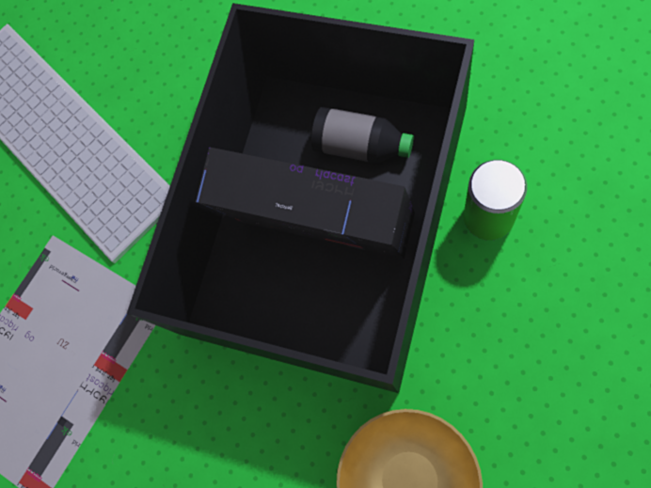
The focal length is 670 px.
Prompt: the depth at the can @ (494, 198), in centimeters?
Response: About 76.6 centimeters.

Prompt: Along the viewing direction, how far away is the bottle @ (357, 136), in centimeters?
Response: About 87.7 centimeters.

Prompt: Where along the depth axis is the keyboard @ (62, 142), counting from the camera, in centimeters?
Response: About 99.5 centimeters.

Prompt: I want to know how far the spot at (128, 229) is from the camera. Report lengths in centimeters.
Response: About 94.1 centimeters.

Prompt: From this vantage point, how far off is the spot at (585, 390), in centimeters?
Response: About 81.3 centimeters.

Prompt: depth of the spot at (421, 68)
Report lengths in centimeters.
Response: About 84.8 centimeters.

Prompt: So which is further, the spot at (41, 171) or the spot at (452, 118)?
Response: The spot at (41, 171).

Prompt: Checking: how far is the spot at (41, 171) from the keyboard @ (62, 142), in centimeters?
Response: About 5.3 centimeters.

